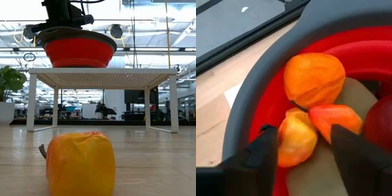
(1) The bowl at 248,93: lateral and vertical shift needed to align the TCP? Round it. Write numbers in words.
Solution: left: four centimetres, then up: two centimetres
